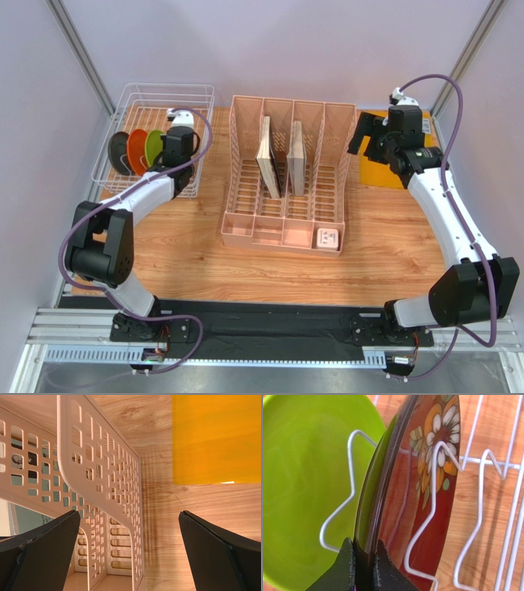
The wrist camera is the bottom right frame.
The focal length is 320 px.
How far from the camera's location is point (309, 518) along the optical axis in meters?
0.205

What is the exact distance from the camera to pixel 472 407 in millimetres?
297

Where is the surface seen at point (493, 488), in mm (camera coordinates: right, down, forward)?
(83, -4, 274)

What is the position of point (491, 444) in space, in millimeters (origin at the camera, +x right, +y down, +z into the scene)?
(84, -41, 284)

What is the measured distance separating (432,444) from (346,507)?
0.277 ft

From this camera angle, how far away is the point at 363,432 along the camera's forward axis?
9.20 inches

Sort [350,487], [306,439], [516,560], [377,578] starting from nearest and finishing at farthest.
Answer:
[377,578] → [306,439] → [350,487] → [516,560]

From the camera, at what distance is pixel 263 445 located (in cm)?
17.5

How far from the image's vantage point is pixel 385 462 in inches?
5.04

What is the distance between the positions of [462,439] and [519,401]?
57 millimetres

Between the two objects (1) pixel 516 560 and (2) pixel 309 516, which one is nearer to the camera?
(2) pixel 309 516

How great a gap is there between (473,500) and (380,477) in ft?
0.545

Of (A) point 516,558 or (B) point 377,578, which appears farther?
(A) point 516,558

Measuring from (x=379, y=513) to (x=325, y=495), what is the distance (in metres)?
0.104

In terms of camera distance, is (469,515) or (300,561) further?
(469,515)

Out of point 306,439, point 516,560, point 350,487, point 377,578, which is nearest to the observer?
point 377,578

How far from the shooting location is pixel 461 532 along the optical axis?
0.885 feet

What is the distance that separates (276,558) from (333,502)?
5.7 centimetres

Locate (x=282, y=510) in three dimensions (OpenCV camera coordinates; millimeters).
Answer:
(-68, 11, 188)

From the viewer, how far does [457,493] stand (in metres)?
0.279

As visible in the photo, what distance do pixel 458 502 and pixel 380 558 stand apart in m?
0.173

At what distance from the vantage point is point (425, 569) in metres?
0.203

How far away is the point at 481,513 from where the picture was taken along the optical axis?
0.884ft
